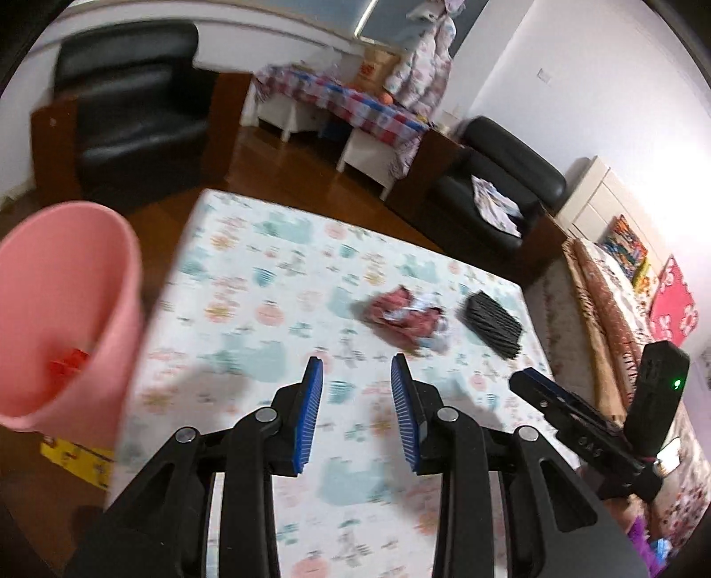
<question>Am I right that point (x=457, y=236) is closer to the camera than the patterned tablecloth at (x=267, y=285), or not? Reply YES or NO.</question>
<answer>NO</answer>
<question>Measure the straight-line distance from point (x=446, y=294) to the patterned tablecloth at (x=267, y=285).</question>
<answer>228 mm</answer>
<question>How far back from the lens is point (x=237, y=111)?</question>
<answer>867 mm</answer>
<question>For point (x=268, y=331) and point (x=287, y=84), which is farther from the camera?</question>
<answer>Point (x=287, y=84)</answer>
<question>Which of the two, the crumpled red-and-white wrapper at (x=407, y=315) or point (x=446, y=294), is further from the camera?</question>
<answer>Point (x=446, y=294)</answer>
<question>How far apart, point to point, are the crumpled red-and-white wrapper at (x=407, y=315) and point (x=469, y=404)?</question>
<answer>118 mm</answer>
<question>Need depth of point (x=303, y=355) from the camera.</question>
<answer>219 mm</answer>
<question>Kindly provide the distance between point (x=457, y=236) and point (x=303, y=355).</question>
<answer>1311 mm</answer>
